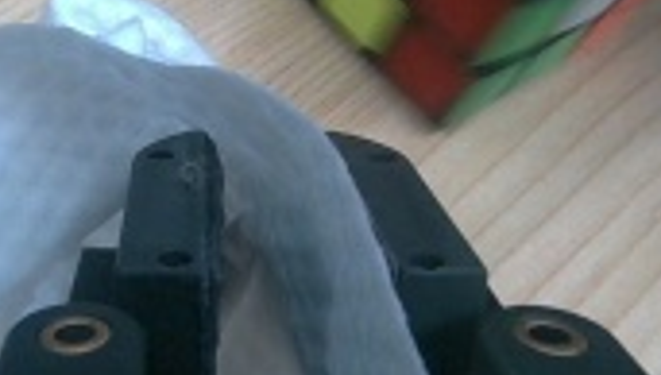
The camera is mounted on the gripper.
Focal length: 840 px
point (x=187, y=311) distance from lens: 7 centimetres
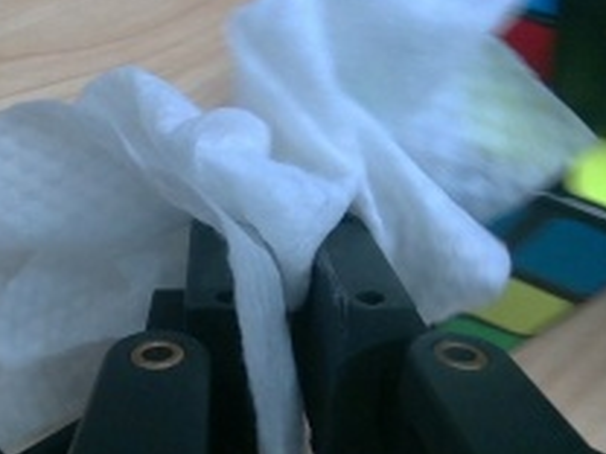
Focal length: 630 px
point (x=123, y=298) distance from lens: 10 centimetres
